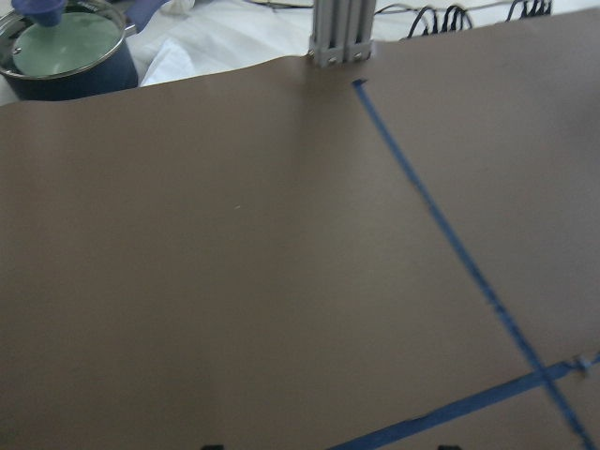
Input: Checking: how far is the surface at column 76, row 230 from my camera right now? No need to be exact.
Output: roughly 15 inches
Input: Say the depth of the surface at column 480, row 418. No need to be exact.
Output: roughly 12 inches
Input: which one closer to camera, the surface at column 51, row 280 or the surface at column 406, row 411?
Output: the surface at column 406, row 411
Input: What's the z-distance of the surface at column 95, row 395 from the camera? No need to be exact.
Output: roughly 12 inches
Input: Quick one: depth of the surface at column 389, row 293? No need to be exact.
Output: roughly 14 inches
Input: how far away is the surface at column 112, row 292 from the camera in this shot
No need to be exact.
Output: roughly 14 inches
